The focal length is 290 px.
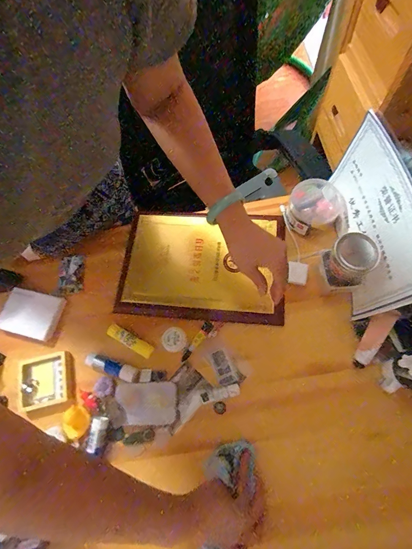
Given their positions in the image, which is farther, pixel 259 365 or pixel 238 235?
pixel 259 365

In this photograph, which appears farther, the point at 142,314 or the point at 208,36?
the point at 208,36

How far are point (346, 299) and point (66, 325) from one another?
54.3 centimetres

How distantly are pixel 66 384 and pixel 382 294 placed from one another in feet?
1.871

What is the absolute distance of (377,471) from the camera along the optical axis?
468 millimetres

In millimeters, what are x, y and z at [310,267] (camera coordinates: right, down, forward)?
(207, -14, 574)

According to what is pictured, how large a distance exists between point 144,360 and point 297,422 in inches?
11.43

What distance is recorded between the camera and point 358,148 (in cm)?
49.3

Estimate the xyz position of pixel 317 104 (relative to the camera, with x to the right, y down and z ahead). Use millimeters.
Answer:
(274, -419, 699)

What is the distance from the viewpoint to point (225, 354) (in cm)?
53.7

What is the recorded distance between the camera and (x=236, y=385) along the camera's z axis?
0.513 metres

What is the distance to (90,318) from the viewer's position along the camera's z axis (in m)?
0.583

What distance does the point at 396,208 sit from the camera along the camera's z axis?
17.01 inches

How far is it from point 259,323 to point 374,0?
0.562 m

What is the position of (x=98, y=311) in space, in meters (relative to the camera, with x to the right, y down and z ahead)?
(-0.216, 0.074, 0.589)

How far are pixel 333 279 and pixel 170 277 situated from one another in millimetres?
310

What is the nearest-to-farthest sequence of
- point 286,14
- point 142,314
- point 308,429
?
1. point 308,429
2. point 142,314
3. point 286,14

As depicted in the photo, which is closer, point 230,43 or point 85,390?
point 85,390

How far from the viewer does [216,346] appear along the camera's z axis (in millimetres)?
543

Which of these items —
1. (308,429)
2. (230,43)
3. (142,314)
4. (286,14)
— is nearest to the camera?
(308,429)

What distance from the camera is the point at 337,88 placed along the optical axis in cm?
59.0

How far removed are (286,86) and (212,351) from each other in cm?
172.9

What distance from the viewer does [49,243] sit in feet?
1.796
